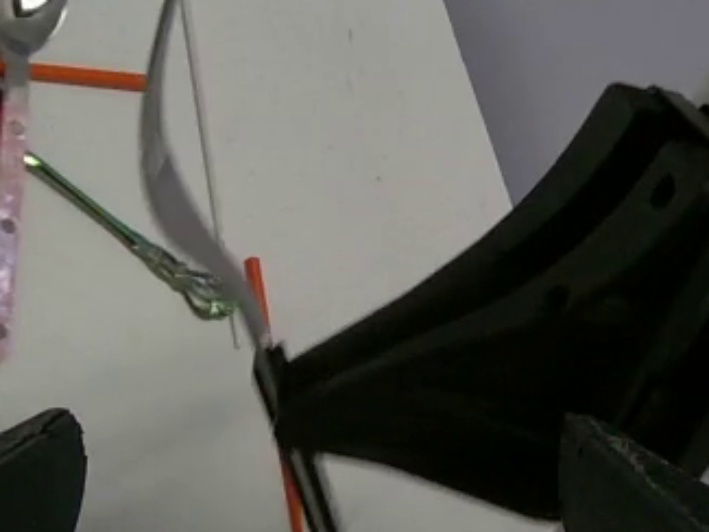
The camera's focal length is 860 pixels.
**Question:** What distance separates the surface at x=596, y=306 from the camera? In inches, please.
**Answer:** 7.6 in

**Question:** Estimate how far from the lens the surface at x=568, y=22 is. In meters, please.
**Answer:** 0.771 m

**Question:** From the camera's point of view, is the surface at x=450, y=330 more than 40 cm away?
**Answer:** no

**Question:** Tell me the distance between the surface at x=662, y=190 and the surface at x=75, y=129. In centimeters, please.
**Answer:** 30.6 cm

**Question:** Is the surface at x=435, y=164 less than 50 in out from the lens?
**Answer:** yes

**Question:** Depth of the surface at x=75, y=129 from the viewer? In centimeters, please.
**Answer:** 41.4 cm

